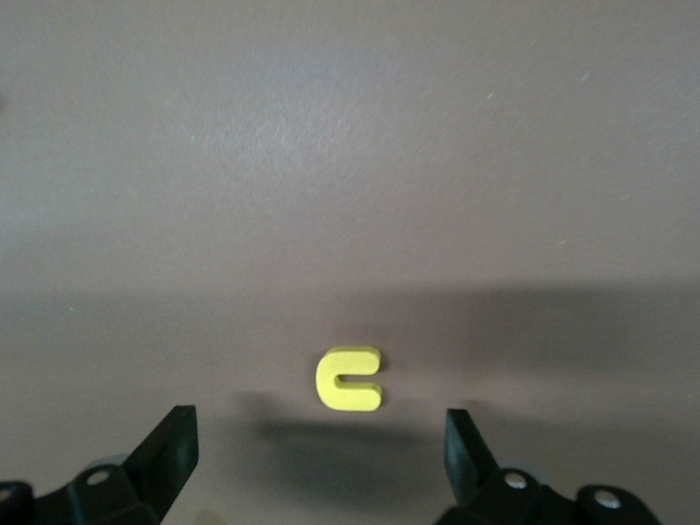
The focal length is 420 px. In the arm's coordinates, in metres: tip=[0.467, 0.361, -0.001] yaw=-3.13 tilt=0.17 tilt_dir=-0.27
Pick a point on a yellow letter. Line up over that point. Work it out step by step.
Yellow letter: pixel (339, 394)
Where the gripper would land: (328, 410)
Gap right in the image ≈ 0.006 m
Gap up in the image ≈ 0.010 m
Image right, in the arm's axes = (cos(yaw), sin(yaw)) = (cos(-3.13), sin(-3.13)) = (-1.000, -0.012)
Image up, in the arm's axes = (-sin(yaw), cos(yaw)) = (0.012, -1.000)
Move = gap right · image right + gap up · image up = 0.006 · (-1.000, -0.012) + 0.010 · (0.012, -1.000) = (-0.006, -0.010) m
Goal = tip + move = (0.467, 0.361) + (-0.006, -0.010) = (0.461, 0.351) m
Distance to move = √((-0.006)² + (-0.010)²) = 0.012 m
Lined up to begin with (within 0.02 m)? 0.012 < 0.02, so yes
